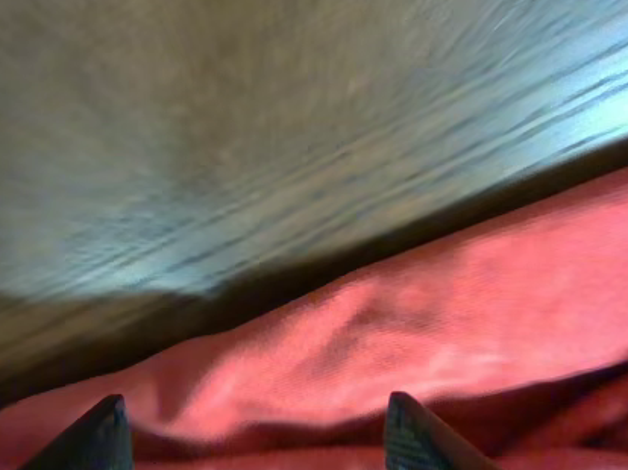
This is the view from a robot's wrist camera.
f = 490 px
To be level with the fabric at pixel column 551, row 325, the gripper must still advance 1 inch.
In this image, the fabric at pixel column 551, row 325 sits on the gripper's right.
